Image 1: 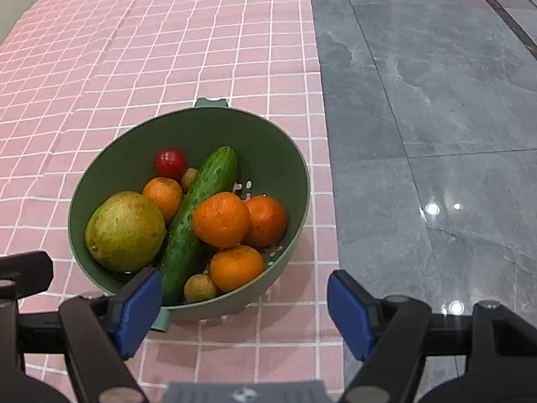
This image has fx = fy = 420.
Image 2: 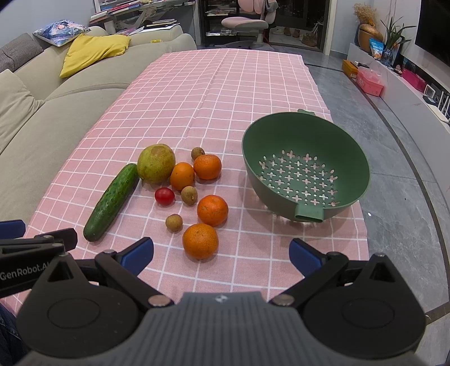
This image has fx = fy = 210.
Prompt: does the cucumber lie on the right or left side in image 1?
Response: left

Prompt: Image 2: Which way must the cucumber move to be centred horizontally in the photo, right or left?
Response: right

